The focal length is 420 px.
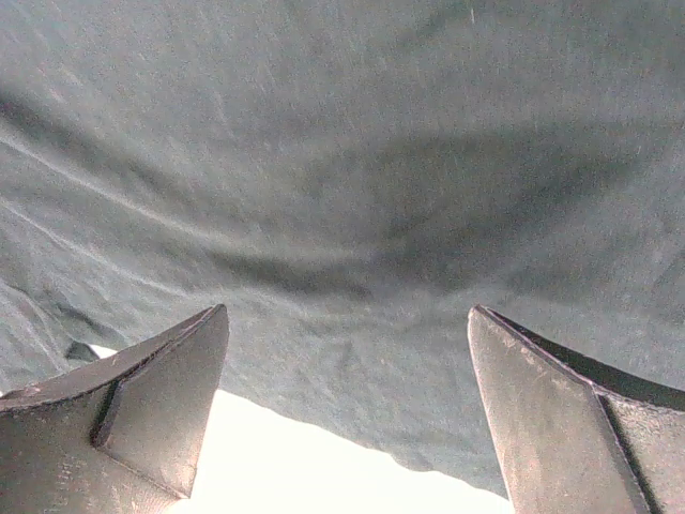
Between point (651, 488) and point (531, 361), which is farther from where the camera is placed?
point (531, 361)

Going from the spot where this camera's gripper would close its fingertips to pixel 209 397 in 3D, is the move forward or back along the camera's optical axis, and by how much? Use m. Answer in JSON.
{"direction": "back", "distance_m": 0.021}

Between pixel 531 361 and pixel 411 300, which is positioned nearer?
pixel 531 361

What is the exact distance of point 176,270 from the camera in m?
0.207

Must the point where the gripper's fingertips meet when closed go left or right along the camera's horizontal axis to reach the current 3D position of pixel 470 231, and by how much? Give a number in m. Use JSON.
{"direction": "right", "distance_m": 0.043}

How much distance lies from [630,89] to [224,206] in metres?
0.143

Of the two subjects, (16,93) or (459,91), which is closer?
(459,91)

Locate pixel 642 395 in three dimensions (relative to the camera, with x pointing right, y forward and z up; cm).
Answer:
(5.1, 7.3, -2.3)

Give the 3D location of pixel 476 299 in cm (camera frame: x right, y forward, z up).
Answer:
(4.9, 16.4, -1.4)

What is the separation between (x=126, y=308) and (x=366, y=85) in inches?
7.50

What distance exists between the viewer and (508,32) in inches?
4.32

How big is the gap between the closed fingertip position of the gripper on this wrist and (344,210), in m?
0.039

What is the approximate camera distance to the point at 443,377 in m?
0.195

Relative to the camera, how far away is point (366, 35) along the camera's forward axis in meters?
0.120

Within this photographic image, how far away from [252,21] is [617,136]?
112mm

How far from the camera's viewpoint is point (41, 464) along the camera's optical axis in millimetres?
60

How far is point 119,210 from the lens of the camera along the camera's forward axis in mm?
194

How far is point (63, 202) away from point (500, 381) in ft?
0.688

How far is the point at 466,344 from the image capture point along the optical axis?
0.180 meters

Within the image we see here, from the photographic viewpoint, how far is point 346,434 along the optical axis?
24.8 cm

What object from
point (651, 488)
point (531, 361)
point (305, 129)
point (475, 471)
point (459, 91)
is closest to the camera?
point (651, 488)

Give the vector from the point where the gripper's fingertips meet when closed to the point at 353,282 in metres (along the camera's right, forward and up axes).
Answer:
(0.002, 0.028, 0.010)

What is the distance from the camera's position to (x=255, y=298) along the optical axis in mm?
202

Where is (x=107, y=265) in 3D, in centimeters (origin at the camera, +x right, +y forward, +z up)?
(-12.9, 22.1, -0.1)

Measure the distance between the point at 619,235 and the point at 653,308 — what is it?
34mm

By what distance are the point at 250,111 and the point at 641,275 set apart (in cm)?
14.3

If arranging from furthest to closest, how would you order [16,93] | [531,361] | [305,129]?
[16,93] → [305,129] → [531,361]
